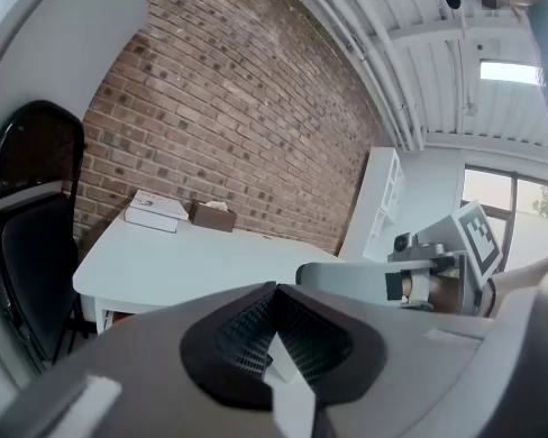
- How far into the scene is the spot at column 409, row 111, counting from the camera?
- about 1616 mm
- How far into the scene is the desk @ column 198, row 253, counting from the camera?
- about 527 mm
- How far into the scene is the spot at column 347, row 249, counting from the camera?
- about 1815 mm
- How far into the scene is the spot at column 341, row 148, counting from the camera?
- about 1290 mm
- How far into the scene is the spot at column 207, row 267, counting from the camera?
- about 474 mm
